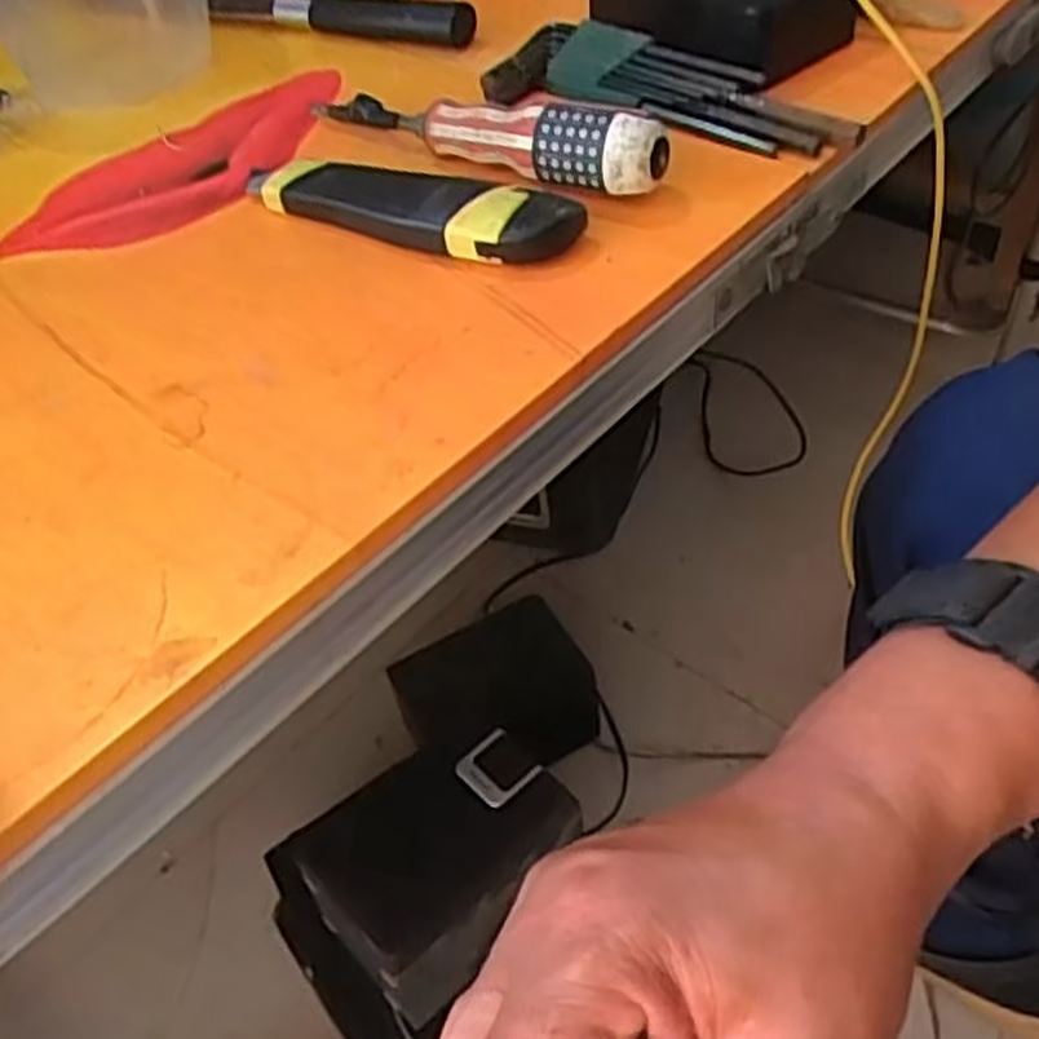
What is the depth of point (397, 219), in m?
0.41
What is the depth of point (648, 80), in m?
0.46
